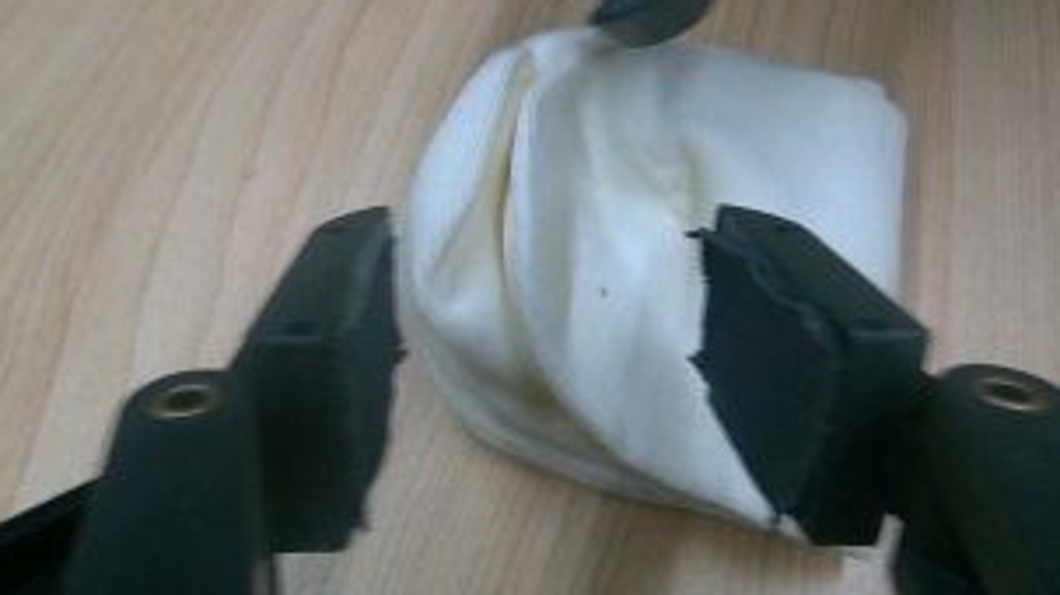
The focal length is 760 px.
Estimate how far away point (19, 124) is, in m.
0.194
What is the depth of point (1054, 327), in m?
0.139
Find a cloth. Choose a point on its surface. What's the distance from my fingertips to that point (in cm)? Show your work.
Where the fingertips would meet: at (537, 254), depth ≈ 10.8 cm
Cloth: at (592, 215), depth ≈ 11.5 cm
Ahead = object depth - fingertip depth = 11.5 - 10.8 = 0.7 cm
Right of the fingertips ≈ 0.9 cm
Down from the fingertips ≈ -0.6 cm
Straight-line distance = √(ahead² + right² + down²) = √(0.7² + 0.9² + (-0.6)²) = 1.3 cm
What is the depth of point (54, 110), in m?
0.196
